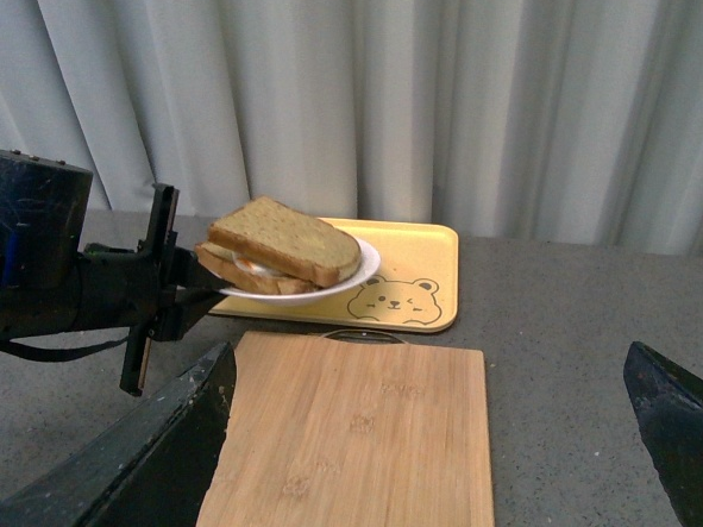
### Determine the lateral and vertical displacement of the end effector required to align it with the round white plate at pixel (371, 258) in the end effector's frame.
Left by 2.0 cm, down by 21.4 cm

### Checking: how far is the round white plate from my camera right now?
54.3 cm

